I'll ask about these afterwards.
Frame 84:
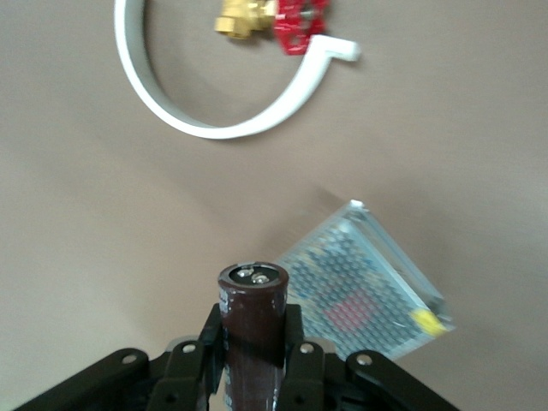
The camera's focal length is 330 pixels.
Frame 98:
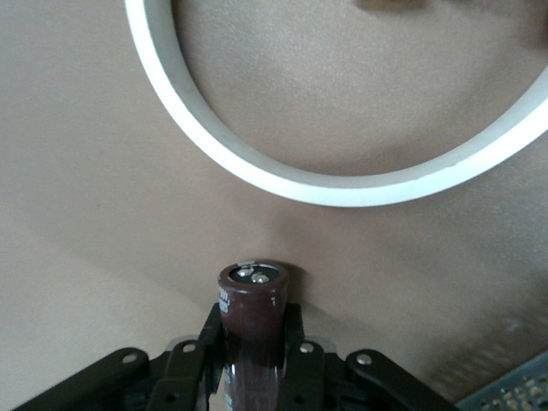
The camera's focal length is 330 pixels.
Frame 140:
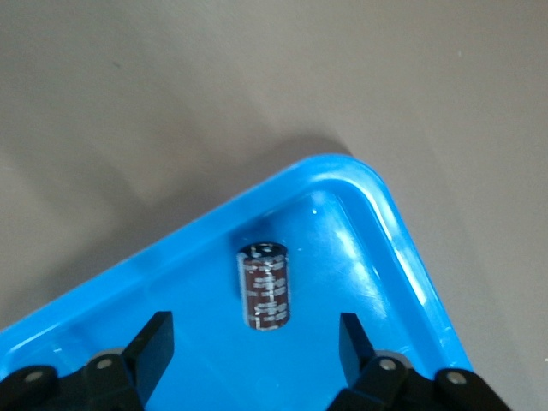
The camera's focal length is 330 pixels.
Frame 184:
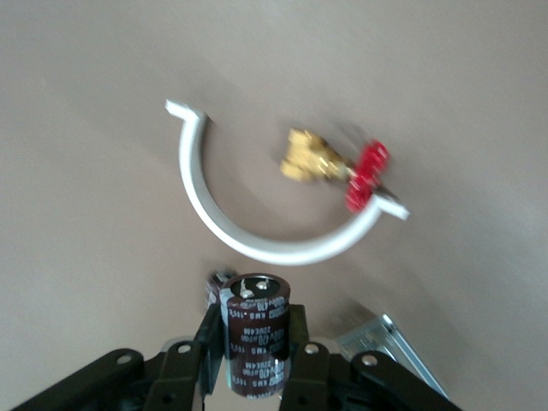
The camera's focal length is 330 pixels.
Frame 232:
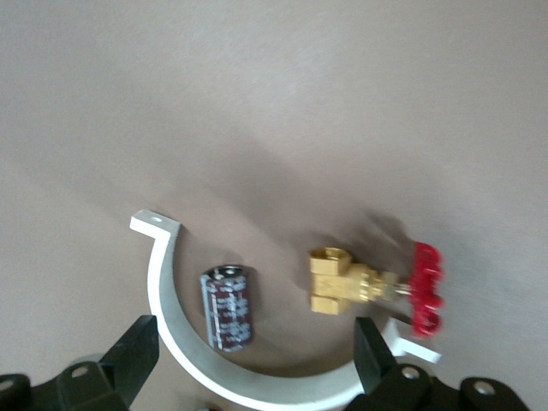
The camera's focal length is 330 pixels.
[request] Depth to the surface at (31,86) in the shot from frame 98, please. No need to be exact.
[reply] 17 cm
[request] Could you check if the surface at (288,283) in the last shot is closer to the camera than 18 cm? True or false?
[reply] False
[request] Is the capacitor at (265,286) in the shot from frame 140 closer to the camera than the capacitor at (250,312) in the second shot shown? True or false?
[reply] False
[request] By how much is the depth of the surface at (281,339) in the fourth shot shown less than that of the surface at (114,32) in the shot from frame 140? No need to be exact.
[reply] 4 cm
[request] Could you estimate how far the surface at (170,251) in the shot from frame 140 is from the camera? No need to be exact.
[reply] 18 cm
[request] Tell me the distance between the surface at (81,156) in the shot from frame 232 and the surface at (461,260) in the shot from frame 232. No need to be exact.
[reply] 26 cm
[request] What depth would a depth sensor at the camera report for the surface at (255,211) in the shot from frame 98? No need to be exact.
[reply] 15 cm
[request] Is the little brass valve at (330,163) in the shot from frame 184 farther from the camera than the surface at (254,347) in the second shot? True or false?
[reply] True
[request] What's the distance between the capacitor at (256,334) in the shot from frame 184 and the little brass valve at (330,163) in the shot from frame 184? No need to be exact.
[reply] 15 cm
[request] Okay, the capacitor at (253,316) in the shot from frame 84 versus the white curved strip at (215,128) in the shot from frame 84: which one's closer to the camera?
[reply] The capacitor
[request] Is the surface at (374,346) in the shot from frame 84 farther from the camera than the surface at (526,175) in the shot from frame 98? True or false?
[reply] True
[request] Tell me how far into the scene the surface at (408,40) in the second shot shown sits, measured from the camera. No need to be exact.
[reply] 12 cm
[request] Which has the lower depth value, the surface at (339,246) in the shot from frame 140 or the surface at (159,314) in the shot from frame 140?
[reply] The surface at (159,314) in the shot from frame 140
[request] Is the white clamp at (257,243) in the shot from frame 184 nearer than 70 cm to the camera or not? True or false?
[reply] True
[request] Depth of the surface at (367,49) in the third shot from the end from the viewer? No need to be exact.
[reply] 19 cm
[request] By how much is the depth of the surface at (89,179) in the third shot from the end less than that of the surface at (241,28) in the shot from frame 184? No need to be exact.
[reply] 5 cm
